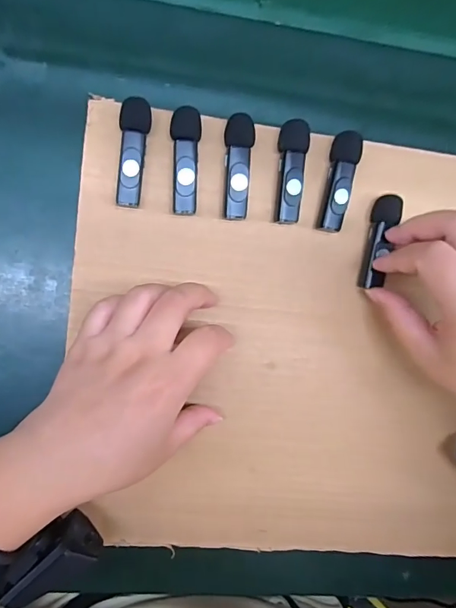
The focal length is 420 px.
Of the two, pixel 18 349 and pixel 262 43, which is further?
pixel 262 43

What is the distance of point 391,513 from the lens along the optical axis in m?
0.341

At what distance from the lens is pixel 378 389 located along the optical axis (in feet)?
1.082

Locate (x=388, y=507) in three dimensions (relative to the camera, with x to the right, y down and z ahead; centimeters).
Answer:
(12.2, 15.9, 34.0)

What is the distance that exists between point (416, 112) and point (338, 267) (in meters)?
0.123

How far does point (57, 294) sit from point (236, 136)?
15.6 cm

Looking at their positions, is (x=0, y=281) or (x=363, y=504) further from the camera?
(x=363, y=504)

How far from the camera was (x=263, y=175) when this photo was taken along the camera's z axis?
306 millimetres

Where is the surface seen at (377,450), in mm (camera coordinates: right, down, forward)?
(111, 112, 334)

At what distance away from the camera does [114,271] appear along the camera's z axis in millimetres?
278

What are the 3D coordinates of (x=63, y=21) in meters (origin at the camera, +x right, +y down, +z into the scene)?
(-0.107, -0.180, 0.273)

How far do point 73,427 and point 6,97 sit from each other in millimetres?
210

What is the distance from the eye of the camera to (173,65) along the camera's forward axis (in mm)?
290

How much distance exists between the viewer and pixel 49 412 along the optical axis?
0.735 ft

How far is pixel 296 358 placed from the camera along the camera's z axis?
0.313 m

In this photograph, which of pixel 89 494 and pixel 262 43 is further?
pixel 262 43

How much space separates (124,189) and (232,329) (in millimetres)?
119

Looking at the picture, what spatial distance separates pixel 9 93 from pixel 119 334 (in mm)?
170

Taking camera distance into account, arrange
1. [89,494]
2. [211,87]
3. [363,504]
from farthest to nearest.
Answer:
[363,504], [211,87], [89,494]

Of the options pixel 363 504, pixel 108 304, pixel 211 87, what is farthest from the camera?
pixel 363 504

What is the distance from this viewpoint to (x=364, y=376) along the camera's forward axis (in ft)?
1.072

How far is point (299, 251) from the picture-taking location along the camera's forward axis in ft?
1.029

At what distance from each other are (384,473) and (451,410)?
68 mm
